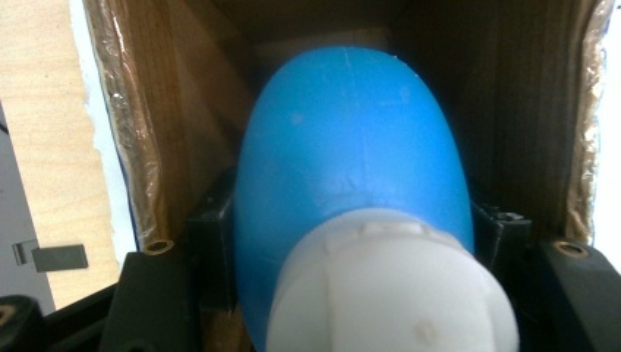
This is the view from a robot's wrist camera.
(1) Estimate the distance between the camera and the point at <164, 128>. (in cm) Leave out the unit.
Solution: 8.0
(2) I'd like the distance from the camera to the point at <10, 159>. (in cm) Leave out the unit.
Solution: 26.7
(3) Depth to the point at <488, 162>, please. (in cm) Leave out the unit.
Solution: 8.7
